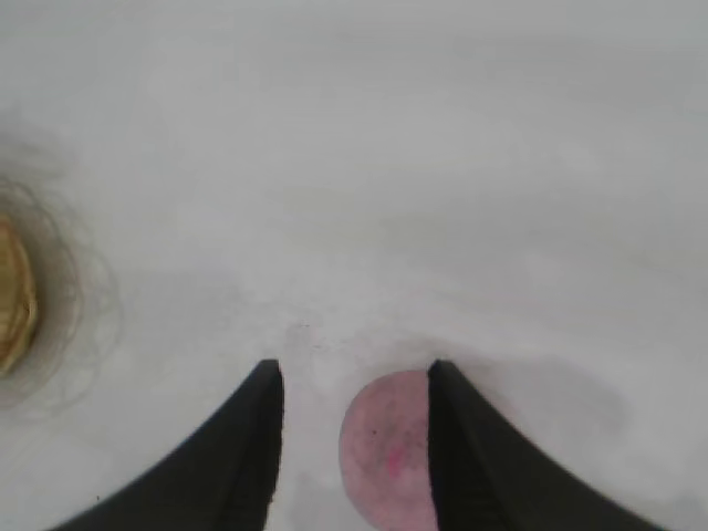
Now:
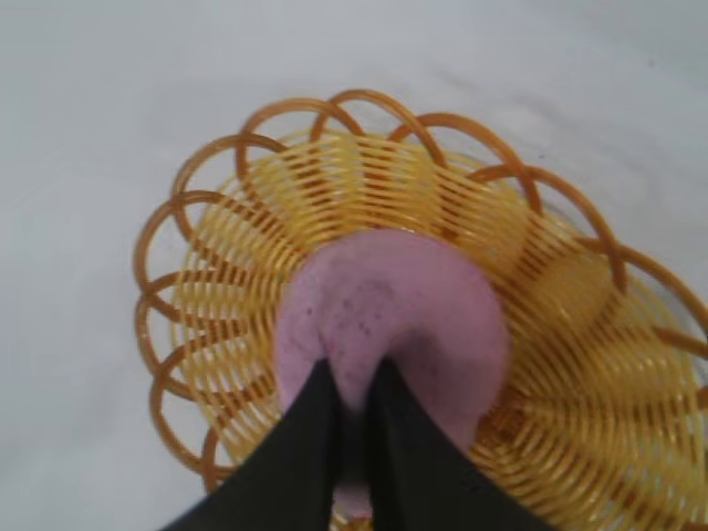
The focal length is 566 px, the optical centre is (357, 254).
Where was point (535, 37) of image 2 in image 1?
[177, 140]
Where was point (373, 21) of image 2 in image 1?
[89, 156]
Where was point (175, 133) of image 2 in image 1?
out of view
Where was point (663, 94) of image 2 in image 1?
[242, 151]
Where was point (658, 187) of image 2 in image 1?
[249, 197]
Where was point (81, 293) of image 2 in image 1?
out of view
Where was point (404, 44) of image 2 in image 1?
[109, 163]
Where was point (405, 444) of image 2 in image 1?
on the gripper
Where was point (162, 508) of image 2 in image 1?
out of view
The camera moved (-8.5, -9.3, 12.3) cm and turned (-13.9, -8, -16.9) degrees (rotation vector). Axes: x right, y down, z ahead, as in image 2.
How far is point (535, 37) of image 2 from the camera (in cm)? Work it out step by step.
In image 1: (177, 140)
Lens distortion: small
With the camera's turn undone = (177, 140) rotated by (13.9, 8, 16.9) degrees = (311, -46)
Shift in x = 311 − 535 = -224 px
Pixels from centre = 311 − 357 = -46 px
Depth = (focal length × move right − pixels from centre × move ahead) ÷ shift = (566 × (-8.5) − (-46) × 12.3) ÷ (-224) = (-4811 − (-565.8)) ÷ (-224) = -4245.2 ÷ (-224) = 19.0 cm
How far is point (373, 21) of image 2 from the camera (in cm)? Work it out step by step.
In image 1: (89, 156)
Lens distortion: small
With the camera's turn undone = (89, 156) rotated by (13.9, 8, 16.9) degrees = (222, -51)
Shift in x = 222 − 373 = -151 px
Pixels from centre = 222 − 357 = -135 px
Depth = (focal length × move right − pixels from centre × move ahead) ÷ shift = (566 × (-8.5) − (-135) × 12.3) ÷ (-151) = (-4811 − (-1660.5)) ÷ (-151) = -3150.5 ÷ (-151) = 20.9 cm
